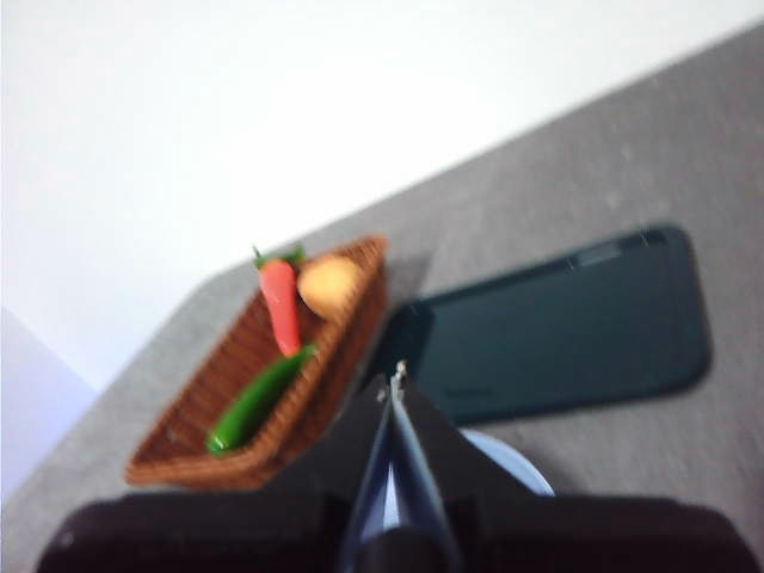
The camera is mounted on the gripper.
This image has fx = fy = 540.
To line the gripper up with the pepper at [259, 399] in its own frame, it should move 12.3 cm to the left and 20.8 cm down.
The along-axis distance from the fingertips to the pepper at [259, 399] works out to 32.4 cm.
